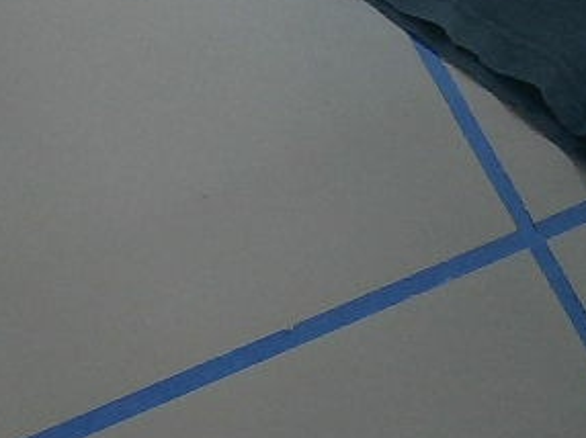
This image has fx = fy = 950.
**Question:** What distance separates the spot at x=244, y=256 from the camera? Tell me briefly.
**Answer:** About 46.7 cm from the camera.

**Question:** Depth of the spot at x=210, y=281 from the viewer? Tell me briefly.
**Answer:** The spot at x=210, y=281 sits about 46.0 cm away.

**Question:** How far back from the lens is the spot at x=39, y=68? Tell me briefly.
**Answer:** Estimated at 47.8 cm.

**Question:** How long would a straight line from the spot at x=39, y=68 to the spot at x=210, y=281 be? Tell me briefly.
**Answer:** About 14.1 cm, straight-line.

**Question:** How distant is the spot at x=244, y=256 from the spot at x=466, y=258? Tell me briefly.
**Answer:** Looks like 11.0 cm.

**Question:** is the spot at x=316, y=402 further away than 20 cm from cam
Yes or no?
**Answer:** Yes

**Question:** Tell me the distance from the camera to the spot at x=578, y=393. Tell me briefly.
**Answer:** Looks like 47.9 cm.

